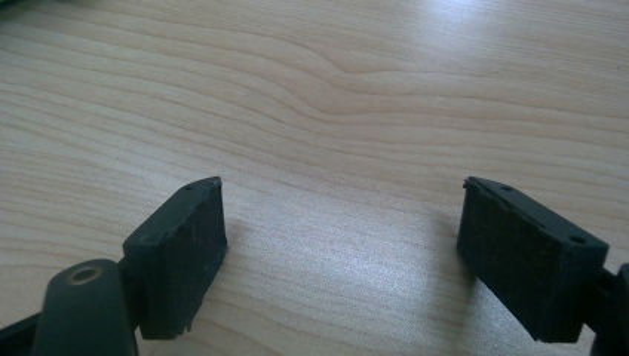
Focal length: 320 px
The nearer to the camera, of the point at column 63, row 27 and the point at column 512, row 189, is the point at column 512, row 189.
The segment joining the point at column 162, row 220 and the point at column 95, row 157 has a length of 7 cm.
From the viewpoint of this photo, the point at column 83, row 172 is 12 cm away.
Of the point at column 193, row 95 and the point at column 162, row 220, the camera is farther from the point at column 193, row 95.
